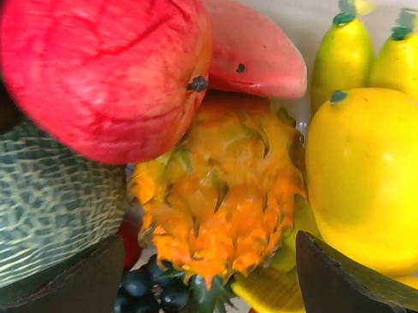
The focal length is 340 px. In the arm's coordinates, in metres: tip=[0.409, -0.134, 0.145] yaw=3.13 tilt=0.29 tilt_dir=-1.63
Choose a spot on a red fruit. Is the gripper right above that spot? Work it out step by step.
Red fruit: pixel (100, 66)
Going straight down, the gripper lands at: (209, 226)
Gap right in the picture ≈ -0.027 m
Gap up in the picture ≈ 0.079 m
Picture right, in the arm's axes = (cos(yaw), sin(yaw)) = (cos(3.13), sin(3.13)) = (-1.000, 0.012)
Picture up, in the arm's axes = (-sin(yaw), cos(yaw)) = (-0.012, -1.000)
Move = gap right × picture right + gap up × picture up = -0.027 × (-1.000, 0.012) + 0.079 × (-0.012, -1.000) = (0.026, -0.079) m
Goal = tip + move = (0.409, -0.134) + (0.026, -0.079) = (0.435, -0.213) m
Length of the move = √(0.026² + (-0.079)²) = 0.083 m
Lined up (within 0.02 m)? 0.083 ≥ 0.02, so no
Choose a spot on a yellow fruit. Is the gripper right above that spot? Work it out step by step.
Yellow fruit: pixel (381, 172)
Going straight down, the gripper lands at: (209, 226)
Gap right in the picture ≈ 0.070 m
Gap up in the picture ≈ 0.032 m
Picture right, in the arm's axes = (cos(yaw), sin(yaw)) = (cos(3.13), sin(3.13)) = (-1.000, 0.012)
Picture up, in the arm's axes = (-sin(yaw), cos(yaw)) = (-0.012, -1.000)
Move = gap right × picture right + gap up × picture up = 0.070 × (-1.000, 0.012) + 0.032 × (-0.012, -1.000) = (-0.070, -0.031) m
Goal = tip + move = (0.409, -0.134) + (-0.070, -0.031) = (0.339, -0.165) m
Length of the move = √((-0.070)² + (-0.031)²) = 0.077 m
Lined up (within 0.02 m)? 0.077 ≥ 0.02, so no
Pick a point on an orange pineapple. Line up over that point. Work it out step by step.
Orange pineapple: pixel (219, 194)
Going straight down, the gripper lands at: (209, 226)
Gap right in the picture ≈ 0.005 m
Gap up in the picture ≈ 0.017 m
Picture right, in the arm's axes = (cos(yaw), sin(yaw)) = (cos(3.13), sin(3.13)) = (-1.000, 0.012)
Picture up, in the arm's axes = (-sin(yaw), cos(yaw)) = (-0.012, -1.000)
Move = gap right × picture right + gap up × picture up = 0.005 × (-1.000, 0.012) + 0.017 × (-0.012, -1.000) = (-0.005, -0.017) m
Goal = tip + move = (0.409, -0.134) + (-0.005, -0.017) = (0.404, -0.151) m
Length of the move = √((-0.005)² + (-0.017)²) = 0.018 m
Lined up already (within 0.02 m)? 0.018 < 0.02, so yes
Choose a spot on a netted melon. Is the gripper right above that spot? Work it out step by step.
Netted melon: pixel (23, 210)
Going straight down, the gripper lands at: (209, 226)
Gap right in the picture ≈ -0.077 m
Gap up in the picture ≈ 0.017 m
Picture right, in the arm's axes = (cos(yaw), sin(yaw)) = (cos(3.13), sin(3.13)) = (-1.000, 0.012)
Picture up, in the arm's axes = (-sin(yaw), cos(yaw)) = (-0.012, -1.000)
Move = gap right × picture right + gap up × picture up = -0.077 × (-1.000, 0.012) + 0.017 × (-0.012, -1.000) = (0.077, -0.018) m
Goal = tip + move = (0.409, -0.134) + (0.077, -0.018) = (0.486, -0.152) m
Length of the move = √(0.077² + (-0.018)²) = 0.079 m
Lined up (within 0.02 m)? 0.079 ≥ 0.02, so no
